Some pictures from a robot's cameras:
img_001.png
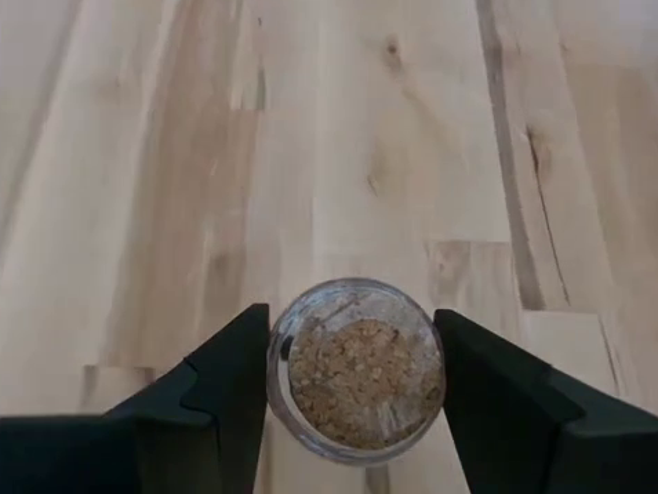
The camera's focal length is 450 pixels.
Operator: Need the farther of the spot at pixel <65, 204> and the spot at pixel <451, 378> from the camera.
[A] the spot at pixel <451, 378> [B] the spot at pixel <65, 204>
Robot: B
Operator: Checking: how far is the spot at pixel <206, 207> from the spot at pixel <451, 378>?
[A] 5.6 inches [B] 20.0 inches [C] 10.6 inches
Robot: A
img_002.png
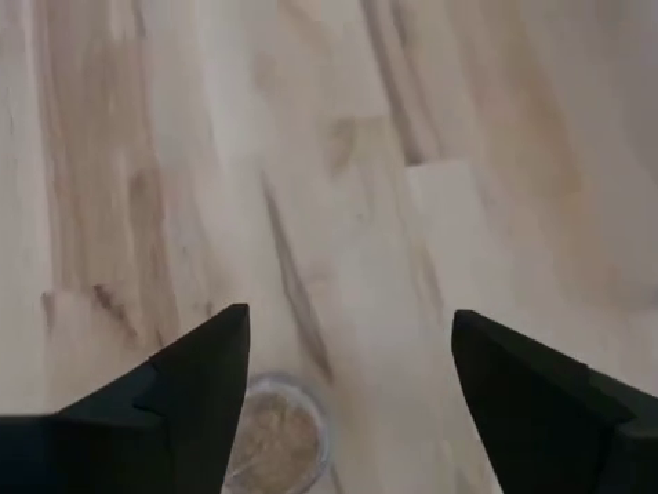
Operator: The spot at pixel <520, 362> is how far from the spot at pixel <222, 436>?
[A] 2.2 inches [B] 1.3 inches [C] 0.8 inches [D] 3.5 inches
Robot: A
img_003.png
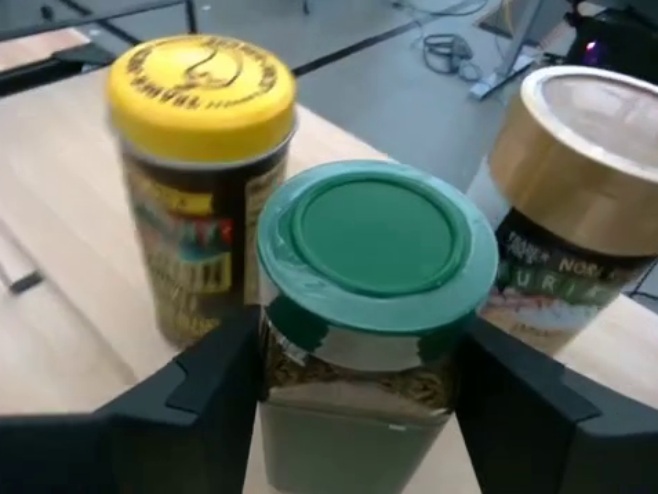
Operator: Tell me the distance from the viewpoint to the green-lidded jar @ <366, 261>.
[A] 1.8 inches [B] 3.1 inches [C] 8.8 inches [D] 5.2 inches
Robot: B
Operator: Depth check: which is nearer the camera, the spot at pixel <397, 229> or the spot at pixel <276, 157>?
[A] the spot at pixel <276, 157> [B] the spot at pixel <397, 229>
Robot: B
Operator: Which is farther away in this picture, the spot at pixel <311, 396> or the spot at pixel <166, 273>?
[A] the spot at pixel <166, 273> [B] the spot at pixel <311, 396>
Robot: A
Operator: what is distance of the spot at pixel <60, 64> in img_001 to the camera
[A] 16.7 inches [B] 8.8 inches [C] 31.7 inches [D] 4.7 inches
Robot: B
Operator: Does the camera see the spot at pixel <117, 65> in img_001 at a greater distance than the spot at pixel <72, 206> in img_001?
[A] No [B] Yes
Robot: B
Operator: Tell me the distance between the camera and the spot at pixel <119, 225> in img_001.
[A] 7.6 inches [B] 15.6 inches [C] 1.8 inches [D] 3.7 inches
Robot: A
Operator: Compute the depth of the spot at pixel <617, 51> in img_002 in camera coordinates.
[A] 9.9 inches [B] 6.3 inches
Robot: A
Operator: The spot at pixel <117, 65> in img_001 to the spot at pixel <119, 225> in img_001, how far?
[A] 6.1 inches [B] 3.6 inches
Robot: B
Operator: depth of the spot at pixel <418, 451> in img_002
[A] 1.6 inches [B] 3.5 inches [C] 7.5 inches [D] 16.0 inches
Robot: C
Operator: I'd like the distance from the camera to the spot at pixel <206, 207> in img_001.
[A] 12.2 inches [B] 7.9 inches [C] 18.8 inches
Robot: B
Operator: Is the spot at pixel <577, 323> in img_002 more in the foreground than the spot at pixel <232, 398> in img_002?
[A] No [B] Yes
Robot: A
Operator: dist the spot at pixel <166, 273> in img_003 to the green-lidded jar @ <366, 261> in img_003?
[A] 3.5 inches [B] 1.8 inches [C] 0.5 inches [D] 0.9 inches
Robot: A
